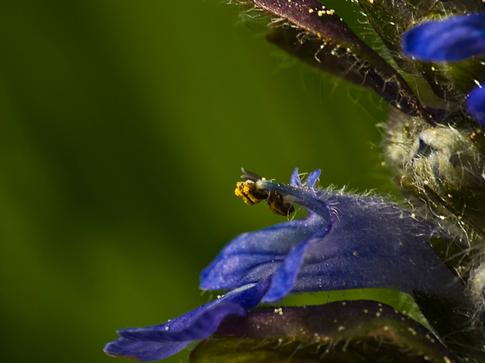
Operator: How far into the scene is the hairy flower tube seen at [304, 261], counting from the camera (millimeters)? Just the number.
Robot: 54
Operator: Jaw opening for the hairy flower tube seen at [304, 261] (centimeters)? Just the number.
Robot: 0.5
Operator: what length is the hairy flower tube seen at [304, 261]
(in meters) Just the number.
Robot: 0.015
